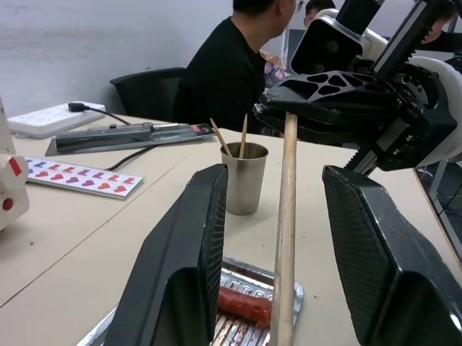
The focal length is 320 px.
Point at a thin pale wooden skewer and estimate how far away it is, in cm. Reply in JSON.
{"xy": [242, 145], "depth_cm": 44.3}
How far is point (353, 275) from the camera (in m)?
0.074
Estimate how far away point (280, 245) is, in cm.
8.6
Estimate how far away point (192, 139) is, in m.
0.676
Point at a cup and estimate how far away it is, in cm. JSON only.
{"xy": [246, 171], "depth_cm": 41.0}
